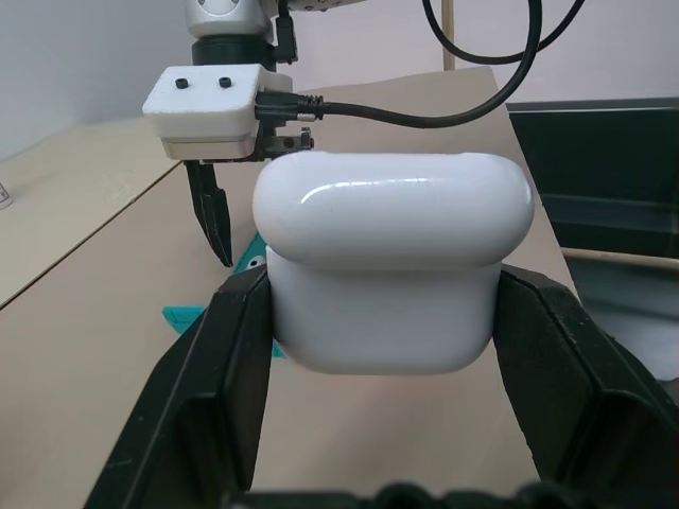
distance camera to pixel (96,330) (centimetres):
25.2
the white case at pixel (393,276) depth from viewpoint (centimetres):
8.4
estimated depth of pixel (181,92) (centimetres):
17.5
